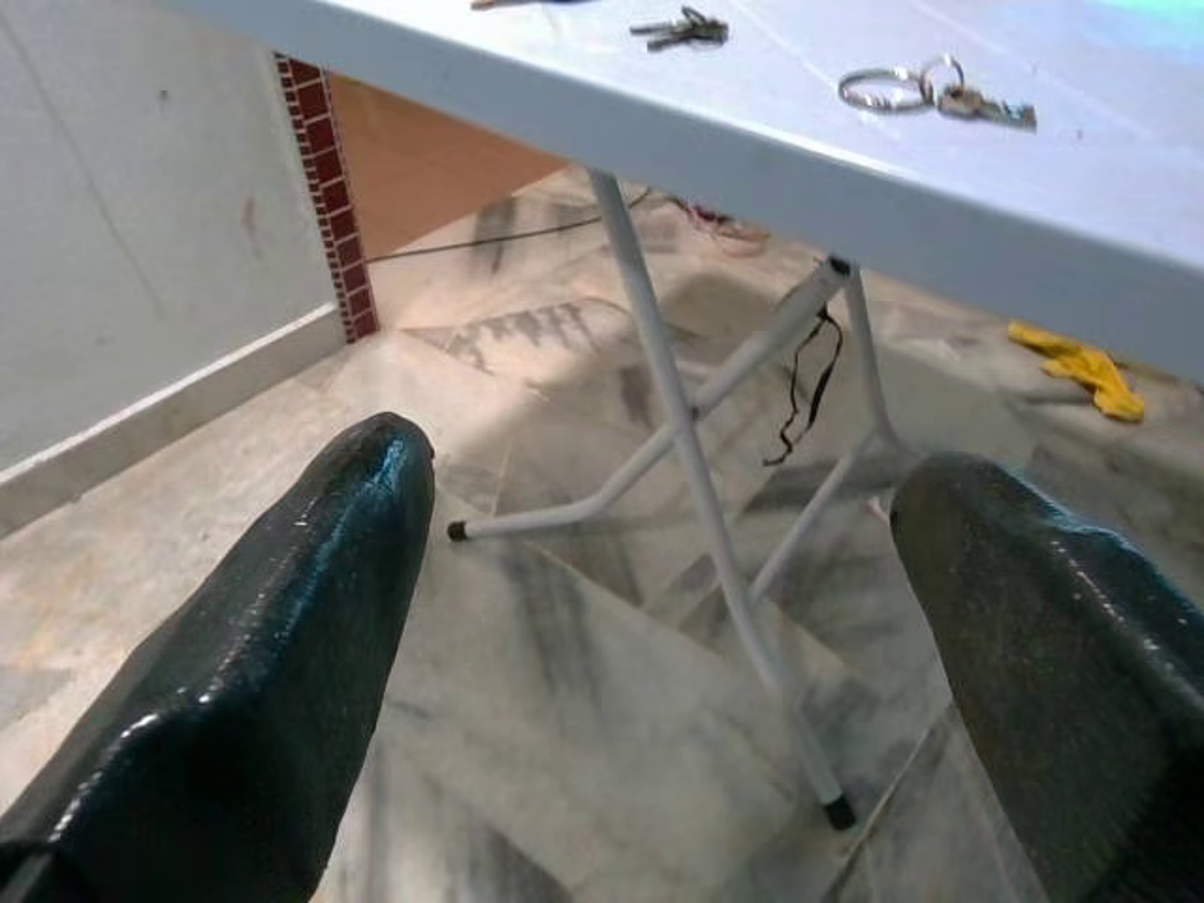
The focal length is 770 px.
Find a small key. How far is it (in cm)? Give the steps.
Location: (964, 102)
Edges: (939, 99), (1034, 114)
Apparent span = sqrt((1034 - 939)^2 + (114 - 99)^2) = 96 px
Actual span: about 3.7 cm
Distance from the camera = focal length * actual span / apparent span = 770 * 3.7 / 96 = 29.7 cm
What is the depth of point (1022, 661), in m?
0.075
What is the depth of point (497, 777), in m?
0.853
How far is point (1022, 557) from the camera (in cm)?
7.5
